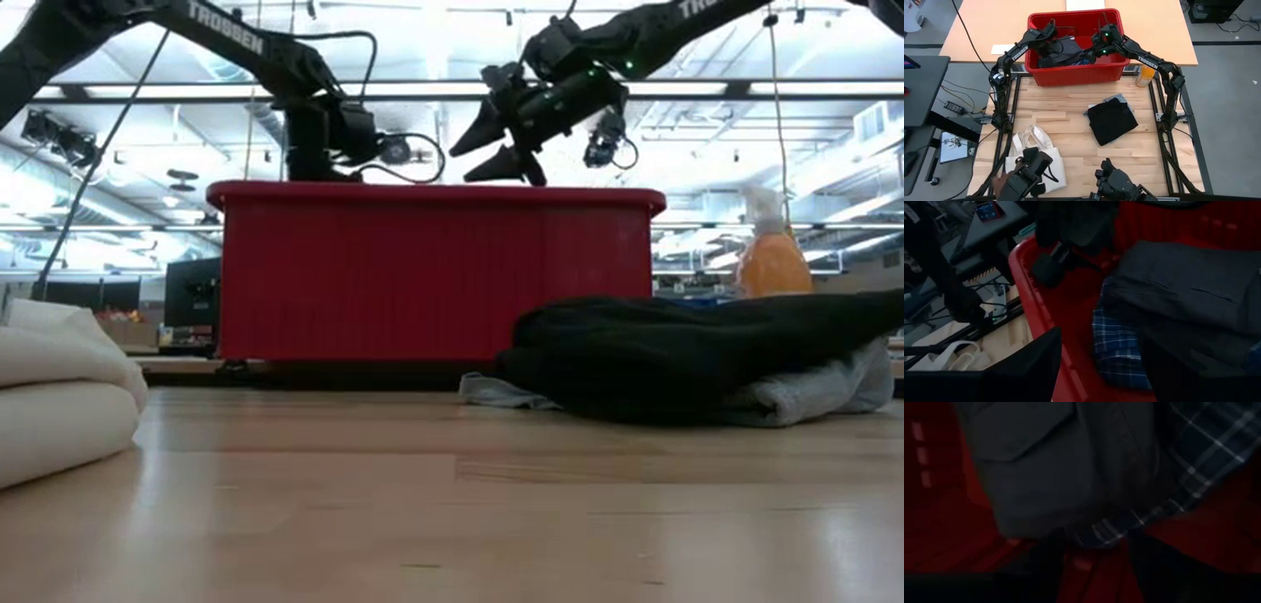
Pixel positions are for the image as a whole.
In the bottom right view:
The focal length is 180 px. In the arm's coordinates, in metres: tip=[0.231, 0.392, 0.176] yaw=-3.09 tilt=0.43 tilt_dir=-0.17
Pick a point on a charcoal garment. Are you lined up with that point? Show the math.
Charcoal garment: pixel (1071, 468)
Where the gripper would land: (1116, 517)
Offset right in the picture: about -0.027 m
Offset up in the picture: about 0.038 m
Picture right, in the arm's axes = (cos(yaw), sin(yaw)) = (cos(-3.09), sin(-3.09)) = (-0.999, -0.052)
Picture up, in the arm's axes = (-sin(yaw), cos(yaw)) = (0.052, -0.999)
Move = offset right * picture right + offset up * picture up = -0.027 * (-0.999, -0.052) + 0.038 * (0.052, -0.999) = (0.029, -0.037) m
Goal = tip + move = (0.231, 0.392) + (0.029, -0.037) = (0.260, 0.355) m
Length of the move = sqrt(0.029^2 + (-0.037)^2) = 0.047 m
Lined up (within 0.02 m)? 0.047 >= 0.02, so no
